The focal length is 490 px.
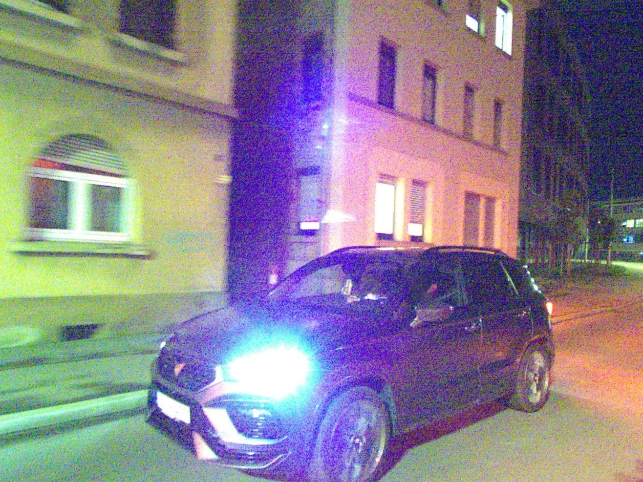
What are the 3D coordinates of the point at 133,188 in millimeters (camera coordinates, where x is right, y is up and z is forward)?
(-3033, 815, 7713)

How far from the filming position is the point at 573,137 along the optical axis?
134 ft

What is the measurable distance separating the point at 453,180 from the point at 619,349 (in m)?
6.94

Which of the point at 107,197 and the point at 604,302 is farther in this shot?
the point at 604,302

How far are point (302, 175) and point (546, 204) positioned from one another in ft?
86.3

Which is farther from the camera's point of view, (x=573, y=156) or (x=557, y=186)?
(x=573, y=156)

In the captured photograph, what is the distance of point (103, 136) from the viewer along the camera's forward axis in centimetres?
716

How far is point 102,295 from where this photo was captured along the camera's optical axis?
7121mm

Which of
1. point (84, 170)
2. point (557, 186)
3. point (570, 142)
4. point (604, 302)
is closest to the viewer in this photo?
point (84, 170)

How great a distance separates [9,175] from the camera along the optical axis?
630 centimetres

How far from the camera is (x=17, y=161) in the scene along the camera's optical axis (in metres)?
6.37

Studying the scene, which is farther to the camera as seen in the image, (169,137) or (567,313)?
(567,313)

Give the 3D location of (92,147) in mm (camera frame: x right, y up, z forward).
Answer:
(-3494, 1376, 7266)

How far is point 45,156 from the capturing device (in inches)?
268

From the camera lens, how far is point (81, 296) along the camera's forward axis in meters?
6.92

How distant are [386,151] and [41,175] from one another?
25.2 ft

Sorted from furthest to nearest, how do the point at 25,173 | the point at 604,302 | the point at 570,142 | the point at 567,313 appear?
the point at 570,142 → the point at 604,302 → the point at 567,313 → the point at 25,173

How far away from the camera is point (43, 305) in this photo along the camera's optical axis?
21.4 ft

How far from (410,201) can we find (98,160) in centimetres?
779

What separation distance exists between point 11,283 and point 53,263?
578 mm

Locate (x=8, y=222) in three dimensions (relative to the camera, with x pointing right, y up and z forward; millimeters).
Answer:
(-4171, 239, 6295)

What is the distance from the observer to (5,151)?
627 cm

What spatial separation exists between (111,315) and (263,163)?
21.9 feet
